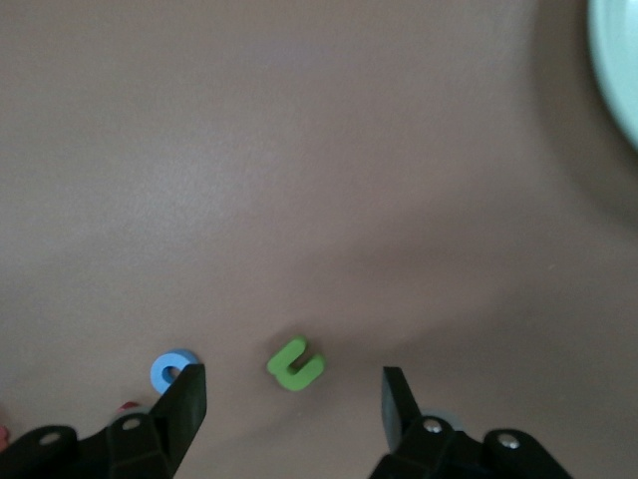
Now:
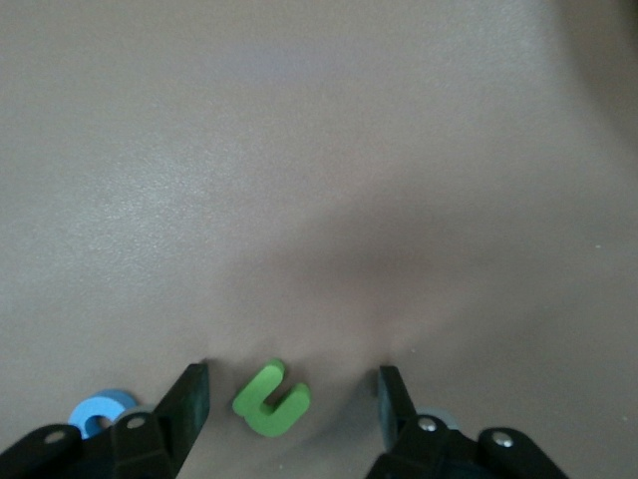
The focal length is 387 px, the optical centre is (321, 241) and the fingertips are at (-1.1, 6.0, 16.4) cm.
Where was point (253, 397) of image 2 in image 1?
[282, 362]
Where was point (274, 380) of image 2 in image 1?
[298, 350]
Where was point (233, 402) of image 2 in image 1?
[267, 364]
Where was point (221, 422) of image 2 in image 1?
[258, 378]
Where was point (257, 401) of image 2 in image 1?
[285, 365]
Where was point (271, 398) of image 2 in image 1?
[295, 363]
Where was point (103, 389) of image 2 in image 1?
[174, 348]
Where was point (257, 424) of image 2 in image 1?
[284, 381]
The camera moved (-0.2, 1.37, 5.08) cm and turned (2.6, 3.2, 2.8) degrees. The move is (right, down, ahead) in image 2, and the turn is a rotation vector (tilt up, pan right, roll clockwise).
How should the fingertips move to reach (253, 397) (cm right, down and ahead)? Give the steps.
In image 1: (282, 362)
Lens distortion: small
Without the rotation = (282, 362) rotated by (-2.6, -3.2, -2.8) degrees = (266, 385)
Shift in x = 266 − 253 = 13 px
Pixels from centre = 266 − 321 = -55 px
Depth = (focal length × move right − pixels from centre × move ahead) / shift = (387 × (-0.2) − (-55) × 5.08) / 13 = (-77.4 − (-279.4)) / 13 = 202 / 13 = 15.5 cm
Right of the camera = (x − centre x) × depth / focal length = (253 − 321) × 15.5 / 387 = -2.7 cm
Down from the camera = (y − centre y) × depth / focal length = (397 − 241) × 15.5 / 387 = 6.2 cm
From the fingertips = (right, down, depth) − fingertips = (-2.7, 6.2, 15.5) − (-1.1, 6.0, 16.4) = (-1.6, 0.2, -0.9) cm
Would the fingertips close on that exact spot? yes
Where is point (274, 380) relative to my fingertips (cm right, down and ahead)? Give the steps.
In image 1: (298, 350)
Lens distortion: small, but the parallax is too slight for a reliable depth
Depth by eye ≈ 14.8 cm
Right of the camera = (x − centre x) × depth / focal length = (274 − 321) × 14.8 / 387 = -1.8 cm
Down from the camera = (y − centre y) × depth / focal length = (380 − 241) × 14.8 / 387 = 5.3 cm
From the fingertips = (right, down, depth) − fingertips = (-1.8, 5.3, 14.8) − (-1.1, 6.0, 16.4) = (-0.7, -0.7, -1.6) cm
Would the fingertips close on that exact spot? yes
